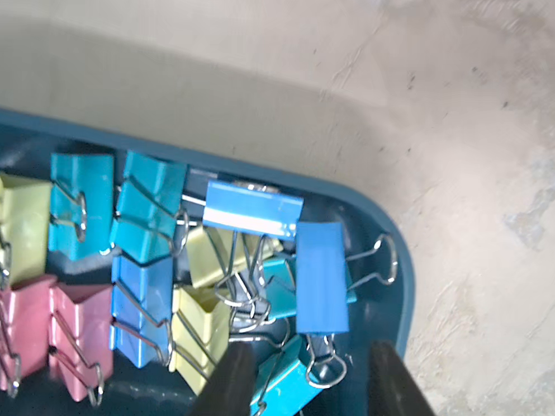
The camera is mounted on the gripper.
Prompt: To separate the blue binder clip near [80, 203] from the gripper, is it good advice to move the blue binder clip near [80, 203] toward the camera image's right?
Response: no

Prompt: With y measured downward from the top of the image, whose center has the lower y number, the blue binder clip near [80, 203] or the pink clip near [80, 325]?
Response: the blue binder clip

